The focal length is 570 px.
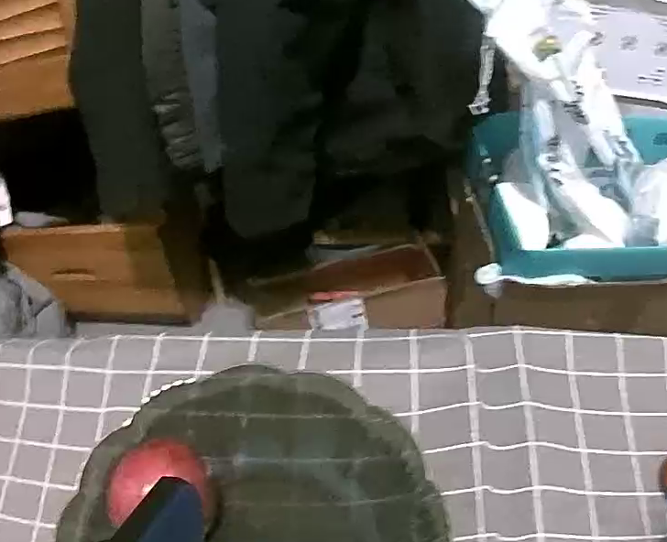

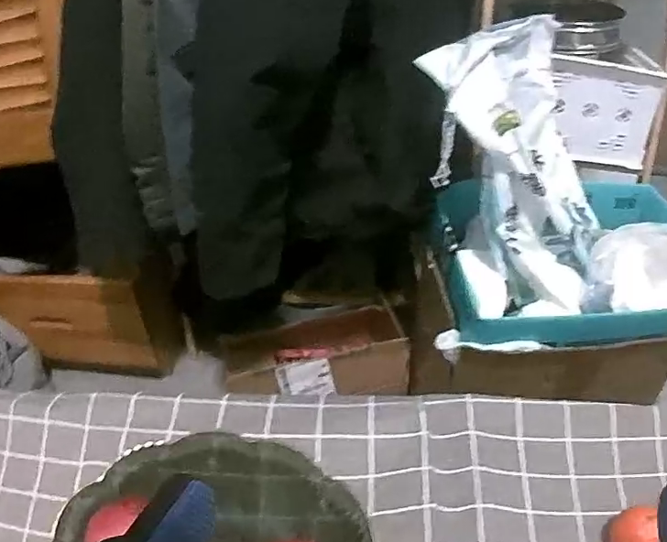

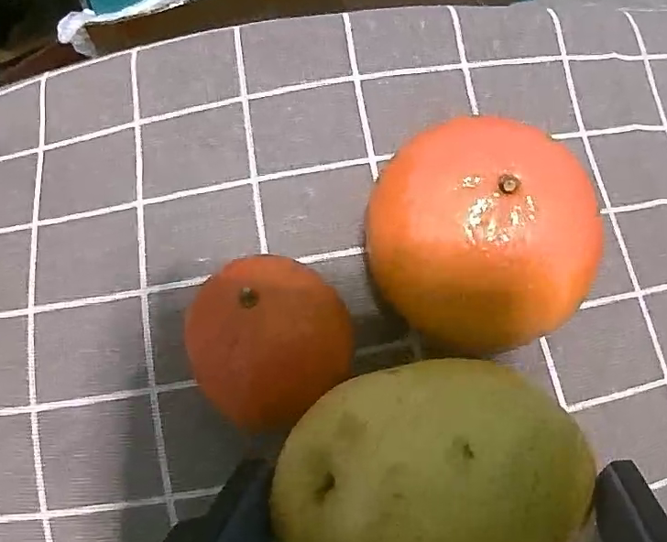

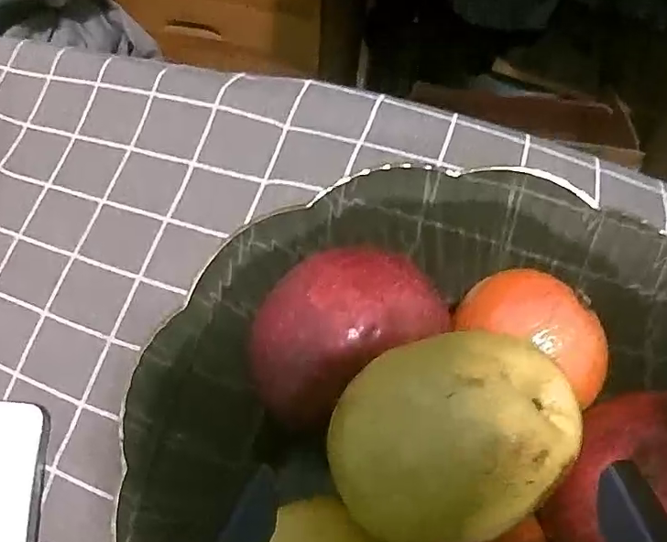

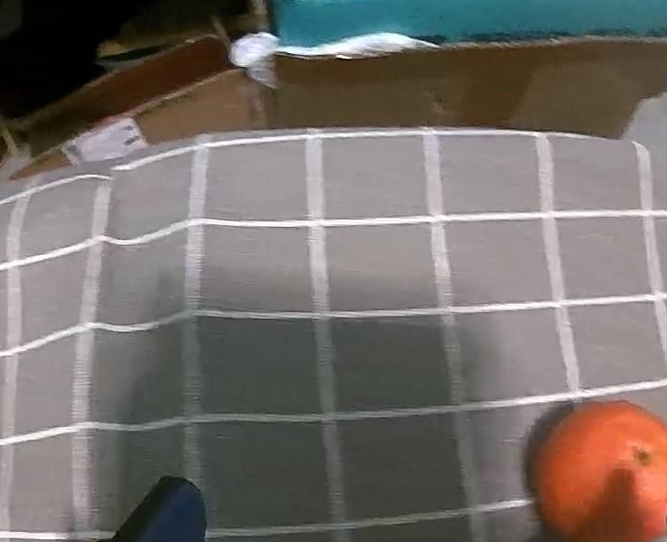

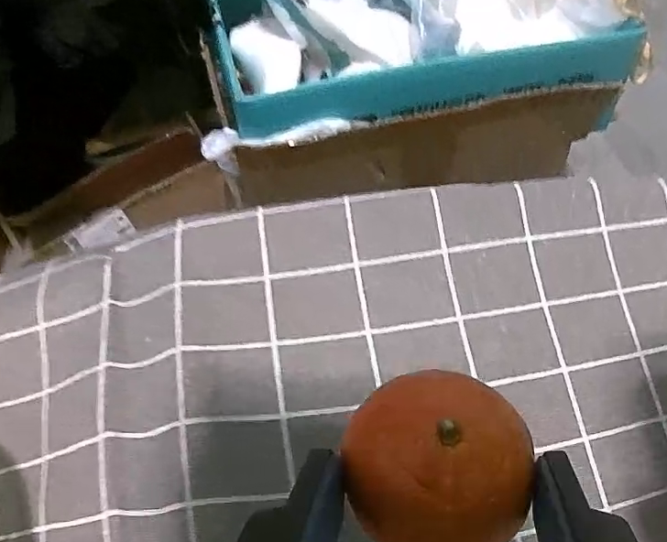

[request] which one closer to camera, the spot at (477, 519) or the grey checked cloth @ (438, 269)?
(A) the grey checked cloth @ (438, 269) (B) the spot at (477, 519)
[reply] B
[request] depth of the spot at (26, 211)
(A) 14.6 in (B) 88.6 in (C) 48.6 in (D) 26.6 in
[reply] D
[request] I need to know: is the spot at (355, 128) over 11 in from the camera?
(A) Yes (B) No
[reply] A
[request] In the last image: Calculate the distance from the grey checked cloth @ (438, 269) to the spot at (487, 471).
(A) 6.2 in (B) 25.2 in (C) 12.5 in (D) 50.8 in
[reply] A
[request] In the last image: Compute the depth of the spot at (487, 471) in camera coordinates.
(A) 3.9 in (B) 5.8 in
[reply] A
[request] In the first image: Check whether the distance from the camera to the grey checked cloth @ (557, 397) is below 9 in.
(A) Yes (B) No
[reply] B
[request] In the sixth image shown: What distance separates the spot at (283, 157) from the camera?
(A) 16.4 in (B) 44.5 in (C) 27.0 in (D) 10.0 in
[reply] A
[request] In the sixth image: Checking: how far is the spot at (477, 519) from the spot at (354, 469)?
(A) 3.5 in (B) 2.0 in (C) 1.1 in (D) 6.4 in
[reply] C
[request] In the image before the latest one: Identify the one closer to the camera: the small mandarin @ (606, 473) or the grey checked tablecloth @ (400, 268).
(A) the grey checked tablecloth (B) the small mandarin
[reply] B
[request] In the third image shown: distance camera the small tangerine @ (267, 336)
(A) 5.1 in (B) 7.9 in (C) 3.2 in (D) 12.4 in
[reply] A
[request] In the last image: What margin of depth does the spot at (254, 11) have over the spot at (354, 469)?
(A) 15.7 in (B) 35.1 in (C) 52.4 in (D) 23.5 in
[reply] A
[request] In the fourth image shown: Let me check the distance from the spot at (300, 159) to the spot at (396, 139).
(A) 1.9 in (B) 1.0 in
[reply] A
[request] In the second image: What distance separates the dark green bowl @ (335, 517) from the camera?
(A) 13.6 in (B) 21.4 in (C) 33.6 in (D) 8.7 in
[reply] A
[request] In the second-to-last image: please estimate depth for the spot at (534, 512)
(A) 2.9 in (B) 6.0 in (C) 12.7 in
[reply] B
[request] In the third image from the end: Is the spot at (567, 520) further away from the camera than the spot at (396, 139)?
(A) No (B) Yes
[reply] A
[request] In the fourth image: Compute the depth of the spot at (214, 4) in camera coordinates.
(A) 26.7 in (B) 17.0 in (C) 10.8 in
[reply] A
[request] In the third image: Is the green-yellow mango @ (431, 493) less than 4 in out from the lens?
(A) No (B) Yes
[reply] B
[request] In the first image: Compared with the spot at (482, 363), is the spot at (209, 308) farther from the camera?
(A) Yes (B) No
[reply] A
